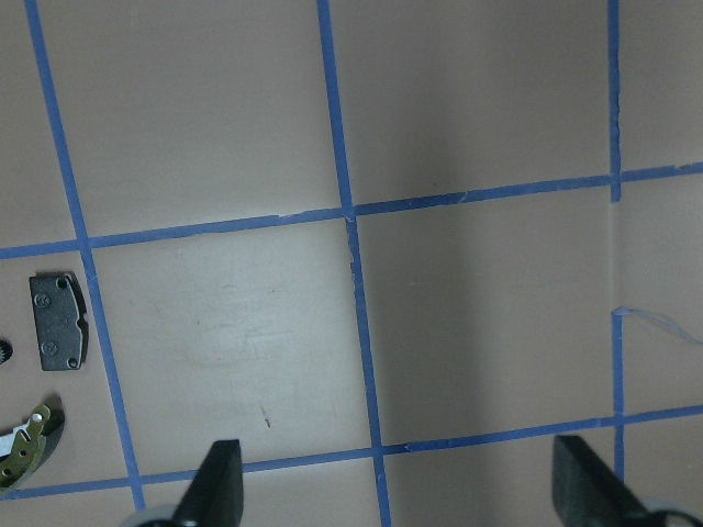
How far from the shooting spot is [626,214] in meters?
0.47

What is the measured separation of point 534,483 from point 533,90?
38.1 cm

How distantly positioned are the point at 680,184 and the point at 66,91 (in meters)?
0.55

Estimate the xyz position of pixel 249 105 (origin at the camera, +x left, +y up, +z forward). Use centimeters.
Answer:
(9.0, 13.8, 44.0)

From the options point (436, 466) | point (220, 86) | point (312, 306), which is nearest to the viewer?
point (220, 86)

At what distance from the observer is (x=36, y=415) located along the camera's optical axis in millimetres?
469

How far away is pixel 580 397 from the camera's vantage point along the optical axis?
1.636ft

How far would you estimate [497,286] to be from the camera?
0.47 metres

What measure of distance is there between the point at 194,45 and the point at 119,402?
334 millimetres

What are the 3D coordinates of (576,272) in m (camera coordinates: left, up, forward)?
(-0.206, -0.007, 0.475)

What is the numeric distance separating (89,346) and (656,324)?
53.6cm

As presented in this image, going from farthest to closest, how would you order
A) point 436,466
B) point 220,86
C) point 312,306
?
point 436,466
point 312,306
point 220,86

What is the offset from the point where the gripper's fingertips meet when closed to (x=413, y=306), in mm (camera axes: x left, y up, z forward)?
(-43, 19, 316)

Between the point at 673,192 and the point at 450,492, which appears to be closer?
the point at 673,192

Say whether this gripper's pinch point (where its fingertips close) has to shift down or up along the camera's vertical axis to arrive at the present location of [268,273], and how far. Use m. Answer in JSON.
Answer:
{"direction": "up", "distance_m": 0.050}

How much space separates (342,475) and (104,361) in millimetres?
254

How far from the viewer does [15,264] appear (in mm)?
460

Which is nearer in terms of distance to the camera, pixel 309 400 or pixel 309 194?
pixel 309 194

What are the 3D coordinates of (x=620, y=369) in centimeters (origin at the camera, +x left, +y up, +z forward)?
(-25.8, -10.1, 49.4)

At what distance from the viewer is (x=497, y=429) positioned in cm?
50.3

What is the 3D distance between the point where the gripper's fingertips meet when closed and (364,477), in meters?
0.38

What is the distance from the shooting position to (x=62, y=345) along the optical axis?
0.47 m

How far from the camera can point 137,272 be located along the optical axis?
464 mm

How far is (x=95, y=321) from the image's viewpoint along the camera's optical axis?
0.47 meters

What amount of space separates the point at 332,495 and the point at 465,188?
0.33 meters

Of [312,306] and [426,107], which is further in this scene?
[312,306]

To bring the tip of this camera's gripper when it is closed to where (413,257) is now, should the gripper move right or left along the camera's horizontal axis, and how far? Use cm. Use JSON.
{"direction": "right", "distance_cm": 4.2}
